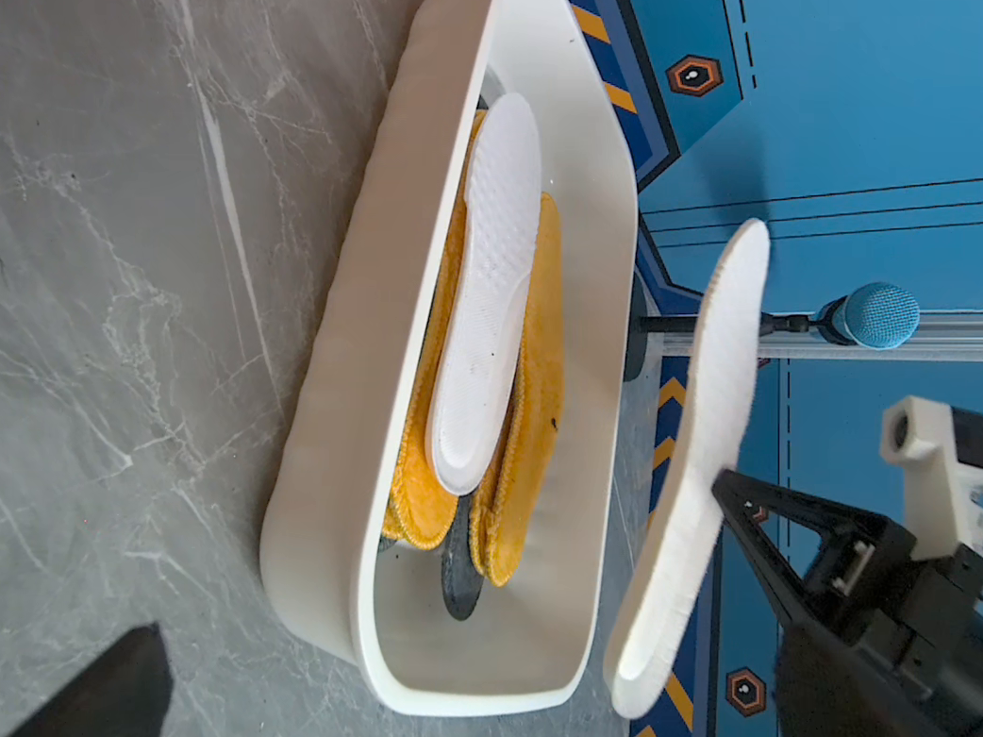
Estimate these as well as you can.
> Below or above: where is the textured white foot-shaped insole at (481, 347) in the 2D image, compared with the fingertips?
The textured white foot-shaped insole at (481, 347) appears above the fingertips in the 2D image.
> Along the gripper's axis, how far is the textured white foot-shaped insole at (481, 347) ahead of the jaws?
8.3 inches or so.
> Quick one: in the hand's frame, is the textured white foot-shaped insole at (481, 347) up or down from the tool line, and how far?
Go 2.9 inches down.
